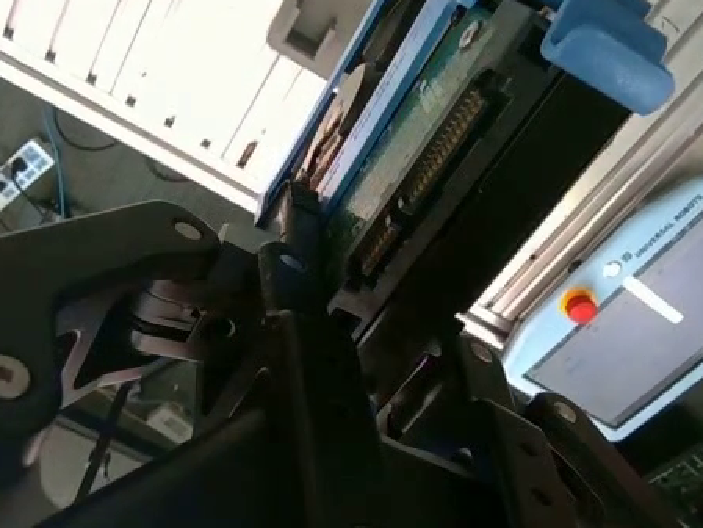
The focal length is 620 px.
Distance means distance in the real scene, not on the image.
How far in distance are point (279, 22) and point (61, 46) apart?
0.204m

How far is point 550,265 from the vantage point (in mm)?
694

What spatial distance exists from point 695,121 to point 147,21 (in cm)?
52.2

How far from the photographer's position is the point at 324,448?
0.074 meters

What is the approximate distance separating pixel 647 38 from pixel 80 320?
0.326ft

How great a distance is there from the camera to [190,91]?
0.584 m

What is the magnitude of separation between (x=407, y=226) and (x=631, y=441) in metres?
2.180

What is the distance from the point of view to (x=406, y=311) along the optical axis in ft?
0.417

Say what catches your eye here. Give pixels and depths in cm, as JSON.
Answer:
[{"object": "disk", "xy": [442, 138], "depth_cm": 11.7}]

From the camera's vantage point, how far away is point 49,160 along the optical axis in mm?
1463

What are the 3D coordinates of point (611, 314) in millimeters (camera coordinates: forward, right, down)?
(684, 279, 55)

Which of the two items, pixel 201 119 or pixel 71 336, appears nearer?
pixel 71 336

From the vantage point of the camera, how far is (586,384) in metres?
0.736

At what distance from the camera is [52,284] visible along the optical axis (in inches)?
3.25

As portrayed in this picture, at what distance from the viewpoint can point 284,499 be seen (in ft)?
0.235

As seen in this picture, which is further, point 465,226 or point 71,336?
point 465,226

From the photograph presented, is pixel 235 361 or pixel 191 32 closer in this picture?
pixel 235 361

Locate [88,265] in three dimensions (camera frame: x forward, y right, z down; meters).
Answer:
(0.089, -0.039, 0.000)
